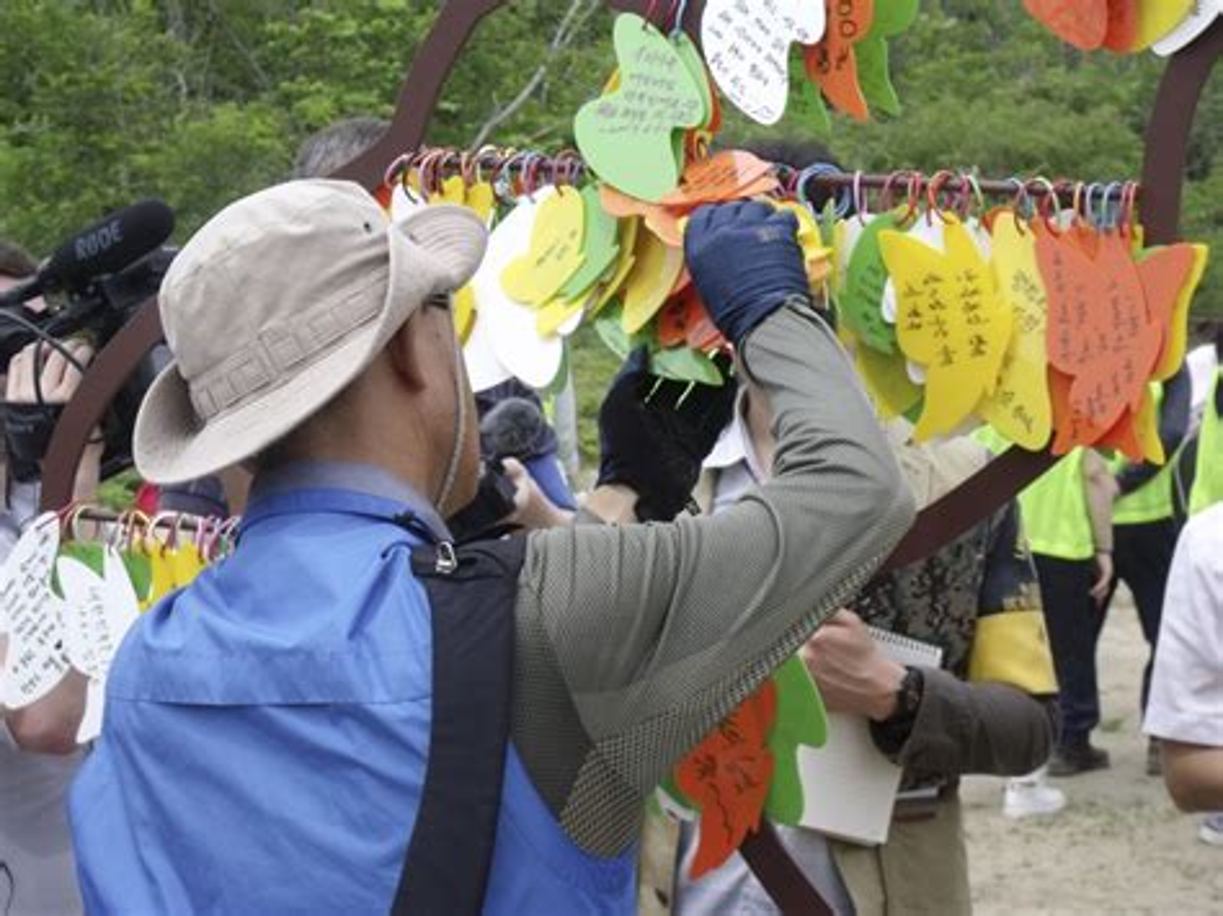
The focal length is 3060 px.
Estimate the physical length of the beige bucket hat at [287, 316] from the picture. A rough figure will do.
32 cm.
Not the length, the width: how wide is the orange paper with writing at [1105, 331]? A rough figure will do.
10 cm.
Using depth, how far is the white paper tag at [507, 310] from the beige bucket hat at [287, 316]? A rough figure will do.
53 cm.
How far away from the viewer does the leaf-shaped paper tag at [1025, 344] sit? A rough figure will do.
272 cm.
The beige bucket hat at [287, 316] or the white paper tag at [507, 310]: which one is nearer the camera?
The beige bucket hat.
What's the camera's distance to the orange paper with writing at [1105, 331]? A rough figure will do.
269 cm.
